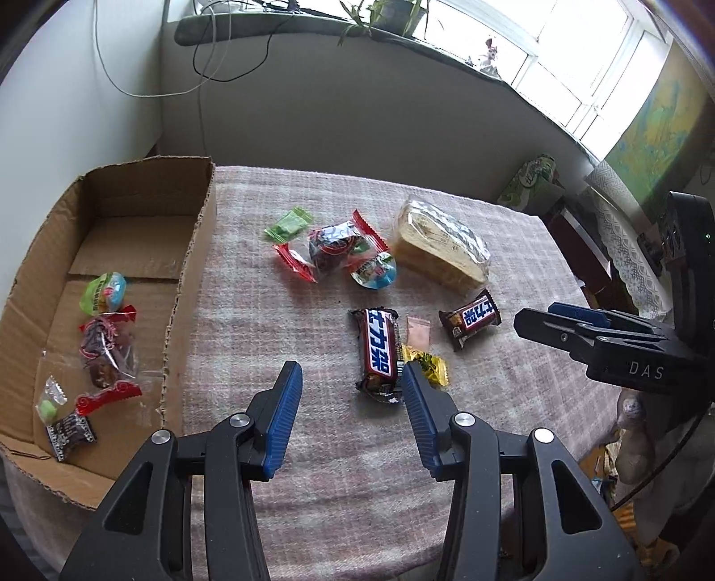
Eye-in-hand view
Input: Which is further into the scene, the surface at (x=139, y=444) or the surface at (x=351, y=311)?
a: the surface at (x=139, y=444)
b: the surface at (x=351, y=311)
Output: b
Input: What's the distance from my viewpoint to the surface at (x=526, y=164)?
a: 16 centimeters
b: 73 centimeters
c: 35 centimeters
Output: b
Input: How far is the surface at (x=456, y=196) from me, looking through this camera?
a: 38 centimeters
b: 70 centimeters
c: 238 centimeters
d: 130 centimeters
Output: a
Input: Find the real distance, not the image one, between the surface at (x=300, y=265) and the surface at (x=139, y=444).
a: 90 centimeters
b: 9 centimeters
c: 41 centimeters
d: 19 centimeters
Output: d
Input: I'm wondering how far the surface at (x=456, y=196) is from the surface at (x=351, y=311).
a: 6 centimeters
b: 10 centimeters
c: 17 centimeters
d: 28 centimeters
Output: d
